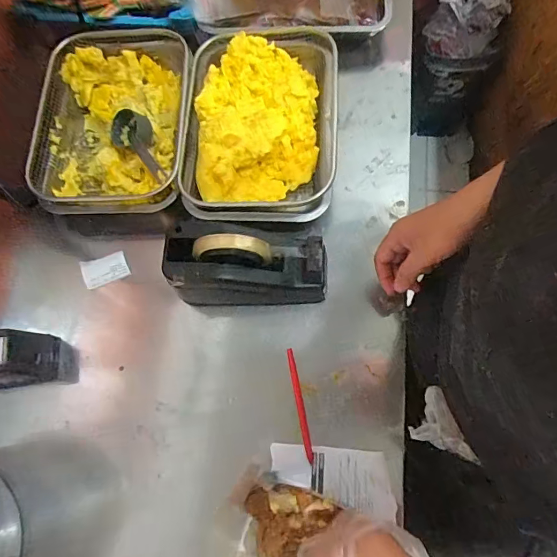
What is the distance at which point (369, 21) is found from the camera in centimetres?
67.4

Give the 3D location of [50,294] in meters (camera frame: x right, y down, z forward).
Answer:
(-0.515, 0.036, 0.973)

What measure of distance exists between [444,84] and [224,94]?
0.909 meters

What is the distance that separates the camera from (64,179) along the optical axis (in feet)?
2.052

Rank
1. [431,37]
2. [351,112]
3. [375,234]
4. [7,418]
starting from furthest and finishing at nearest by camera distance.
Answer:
[431,37]
[7,418]
[351,112]
[375,234]

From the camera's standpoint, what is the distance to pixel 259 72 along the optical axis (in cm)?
63.1

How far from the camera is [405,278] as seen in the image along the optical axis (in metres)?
0.477

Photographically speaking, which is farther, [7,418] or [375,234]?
[7,418]

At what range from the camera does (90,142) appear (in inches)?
25.99

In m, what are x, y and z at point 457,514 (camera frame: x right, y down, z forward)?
(0.194, 0.255, 0.465)

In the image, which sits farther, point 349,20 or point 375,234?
point 349,20

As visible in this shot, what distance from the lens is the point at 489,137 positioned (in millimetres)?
1336

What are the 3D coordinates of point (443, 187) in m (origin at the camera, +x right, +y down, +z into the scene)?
(0.569, -0.316, 1.488)

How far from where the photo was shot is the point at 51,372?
0.566 meters

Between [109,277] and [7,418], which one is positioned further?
[7,418]

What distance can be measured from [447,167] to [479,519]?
4.253ft

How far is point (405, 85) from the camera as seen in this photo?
0.661 m

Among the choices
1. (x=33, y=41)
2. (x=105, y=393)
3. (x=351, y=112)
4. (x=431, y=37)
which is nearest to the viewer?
(x=351, y=112)

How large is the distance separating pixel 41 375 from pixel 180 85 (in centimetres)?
46.7

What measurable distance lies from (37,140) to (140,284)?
1.657ft

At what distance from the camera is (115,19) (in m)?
0.691

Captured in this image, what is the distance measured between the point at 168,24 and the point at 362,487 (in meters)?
0.703

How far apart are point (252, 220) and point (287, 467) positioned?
31.1cm
